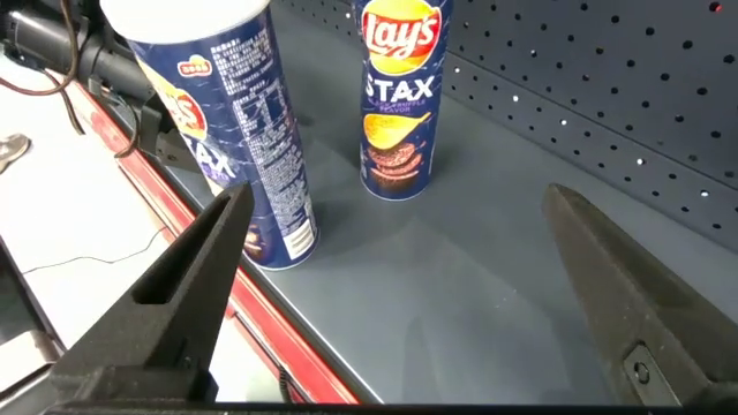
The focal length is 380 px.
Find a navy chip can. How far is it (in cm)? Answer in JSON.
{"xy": [404, 24], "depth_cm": 19.4}
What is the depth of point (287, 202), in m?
0.243
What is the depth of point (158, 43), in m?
0.146
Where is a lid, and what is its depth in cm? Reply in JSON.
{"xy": [159, 22], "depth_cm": 14.1}
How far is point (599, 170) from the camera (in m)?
0.347
